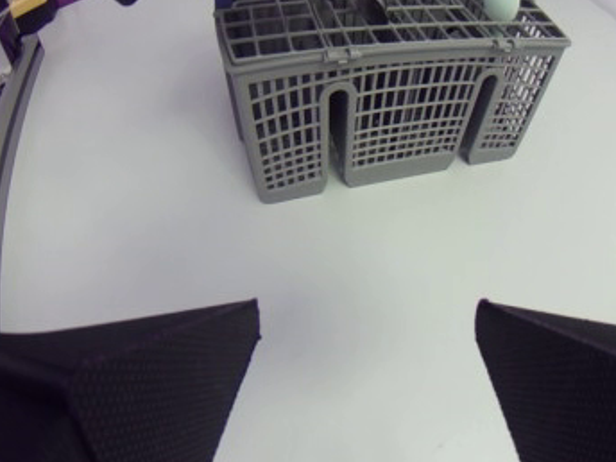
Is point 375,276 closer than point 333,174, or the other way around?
point 375,276

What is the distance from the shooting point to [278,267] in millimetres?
263

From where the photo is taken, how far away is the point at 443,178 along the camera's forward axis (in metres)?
0.296

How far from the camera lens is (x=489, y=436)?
19.7cm

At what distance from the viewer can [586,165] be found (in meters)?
0.299

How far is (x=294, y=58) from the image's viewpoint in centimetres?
18.9

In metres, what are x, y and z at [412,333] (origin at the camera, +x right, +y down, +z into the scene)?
(0.062, 0.063, 0.235)

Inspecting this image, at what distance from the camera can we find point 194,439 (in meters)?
0.071

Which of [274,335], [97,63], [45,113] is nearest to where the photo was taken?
[274,335]

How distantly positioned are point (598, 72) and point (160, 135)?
19.62 inches

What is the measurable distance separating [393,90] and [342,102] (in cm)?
3.1

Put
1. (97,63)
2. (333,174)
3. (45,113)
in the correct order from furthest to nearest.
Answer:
(97,63), (45,113), (333,174)

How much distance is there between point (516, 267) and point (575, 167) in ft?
0.426

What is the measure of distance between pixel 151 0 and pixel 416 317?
0.548 meters

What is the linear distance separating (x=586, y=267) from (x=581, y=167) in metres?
0.105

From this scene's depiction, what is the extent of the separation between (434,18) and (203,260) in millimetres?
212

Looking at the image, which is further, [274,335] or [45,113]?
[45,113]

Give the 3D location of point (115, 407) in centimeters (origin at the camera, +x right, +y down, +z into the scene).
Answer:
(-2.8, 2.5, 5.0)

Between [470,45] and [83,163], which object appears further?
[83,163]

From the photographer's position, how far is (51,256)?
0.902 feet

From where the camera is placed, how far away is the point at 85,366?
4.5 cm

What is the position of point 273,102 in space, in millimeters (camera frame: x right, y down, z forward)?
(-20, -69, 213)

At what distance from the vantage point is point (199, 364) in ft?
0.248
